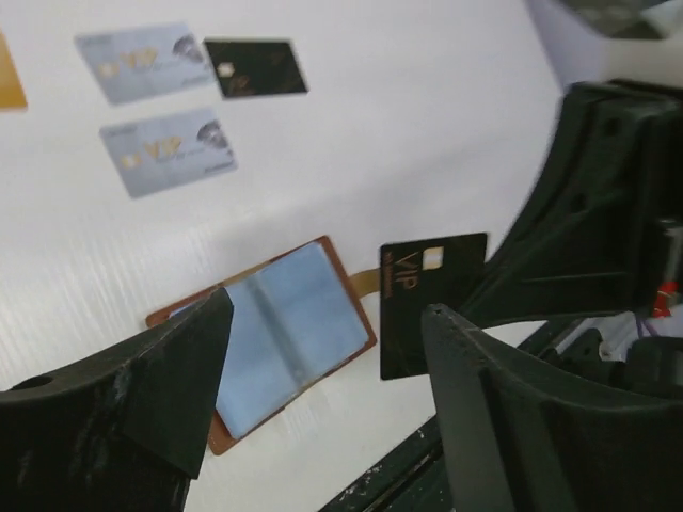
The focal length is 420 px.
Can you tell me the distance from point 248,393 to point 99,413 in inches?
8.85

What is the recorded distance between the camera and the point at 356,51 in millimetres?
431

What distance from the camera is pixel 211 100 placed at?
1.099ft

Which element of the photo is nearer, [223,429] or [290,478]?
[223,429]

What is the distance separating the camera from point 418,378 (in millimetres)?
389

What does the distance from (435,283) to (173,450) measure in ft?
0.468

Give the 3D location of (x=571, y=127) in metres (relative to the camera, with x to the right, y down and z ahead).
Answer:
(0.105, -0.062, 0.191)

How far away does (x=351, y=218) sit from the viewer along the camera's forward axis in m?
0.383

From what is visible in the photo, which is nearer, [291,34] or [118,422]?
[118,422]

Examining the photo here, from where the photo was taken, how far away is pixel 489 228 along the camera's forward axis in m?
0.483

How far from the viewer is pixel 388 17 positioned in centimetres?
46.8

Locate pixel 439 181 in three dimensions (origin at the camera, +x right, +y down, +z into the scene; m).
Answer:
(0.103, -0.086, 0.454)

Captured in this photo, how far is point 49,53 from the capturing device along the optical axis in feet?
0.921

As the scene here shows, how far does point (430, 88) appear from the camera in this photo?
0.480 meters

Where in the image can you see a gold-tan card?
(9, 73)

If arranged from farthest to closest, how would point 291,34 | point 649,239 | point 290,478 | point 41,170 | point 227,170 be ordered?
point 291,34 > point 227,170 > point 290,478 > point 41,170 > point 649,239

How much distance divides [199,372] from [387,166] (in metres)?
0.338

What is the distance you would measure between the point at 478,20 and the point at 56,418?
2.137 feet
